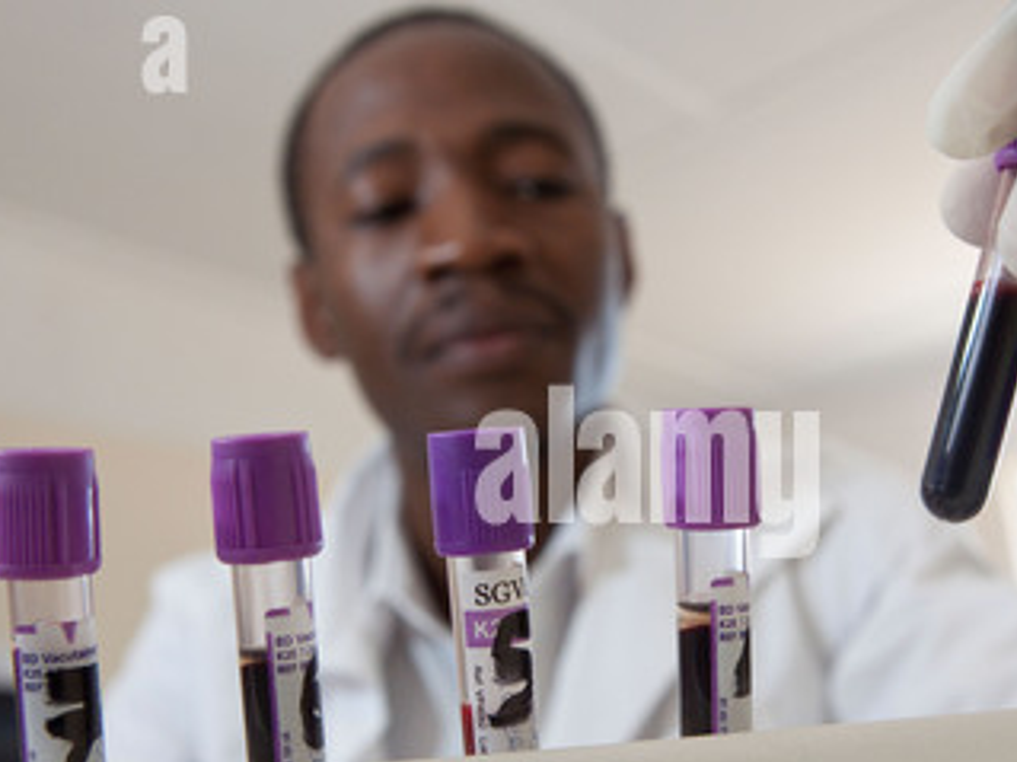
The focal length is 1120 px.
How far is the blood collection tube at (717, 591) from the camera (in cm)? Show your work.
Edges: (704, 407), (721, 733)
Real size ~ 7.9 cm
Size in pixels = sqrt((721 - 704)**2 + (733 - 407)**2) = 326 px
Depth = focal length * real size / size in pixels = 1120 * 7.9 / 326 = 27.1 cm
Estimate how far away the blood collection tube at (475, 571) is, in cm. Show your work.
Edges: (472, 428), (503, 753)
Real size ~ 7.5 cm
Size in pixels = sqrt((503 - 472)**2 + (753 - 428)**2) = 326 px
Depth = focal length * real size / size in pixels = 1120 * 7.5 / 326 = 25.8 cm
